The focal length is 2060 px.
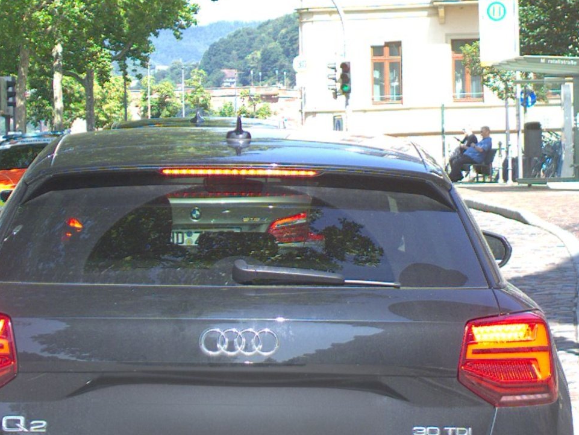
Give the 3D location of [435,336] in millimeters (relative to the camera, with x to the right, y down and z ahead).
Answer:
(350, 282, 4962)

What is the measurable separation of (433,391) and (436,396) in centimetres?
9

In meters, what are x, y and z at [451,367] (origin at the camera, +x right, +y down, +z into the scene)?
(0.39, 0.35, 4.95)

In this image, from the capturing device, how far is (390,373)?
16.1 ft

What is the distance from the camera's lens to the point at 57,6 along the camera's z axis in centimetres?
7351

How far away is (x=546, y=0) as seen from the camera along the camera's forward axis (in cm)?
4413

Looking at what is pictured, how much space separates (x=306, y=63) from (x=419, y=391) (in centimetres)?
6382

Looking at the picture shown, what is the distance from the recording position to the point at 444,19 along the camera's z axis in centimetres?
6864

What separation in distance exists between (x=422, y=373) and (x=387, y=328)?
0.18 meters

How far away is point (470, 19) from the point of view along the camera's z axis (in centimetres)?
6851

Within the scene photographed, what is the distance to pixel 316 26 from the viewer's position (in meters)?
68.7

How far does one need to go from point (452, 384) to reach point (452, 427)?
0.26 meters

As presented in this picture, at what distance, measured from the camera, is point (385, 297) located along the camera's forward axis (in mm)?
4999

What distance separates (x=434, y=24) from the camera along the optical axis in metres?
68.6

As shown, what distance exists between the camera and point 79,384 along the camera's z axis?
492 cm

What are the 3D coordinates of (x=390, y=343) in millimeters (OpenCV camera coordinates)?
(242, 300, 4961)
